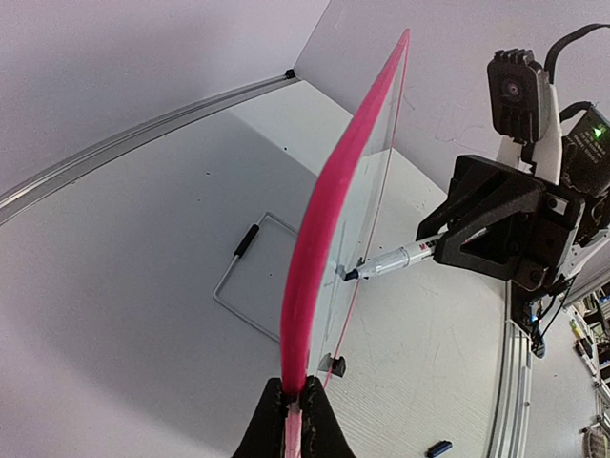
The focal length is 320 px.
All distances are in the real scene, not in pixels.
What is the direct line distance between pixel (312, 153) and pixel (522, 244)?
47.0cm
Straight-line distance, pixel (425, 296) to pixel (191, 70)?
54.9cm
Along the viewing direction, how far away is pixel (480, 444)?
36.0cm
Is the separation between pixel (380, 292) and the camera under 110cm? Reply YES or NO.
YES
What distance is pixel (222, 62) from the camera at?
55.3cm
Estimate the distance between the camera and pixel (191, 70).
49.3cm
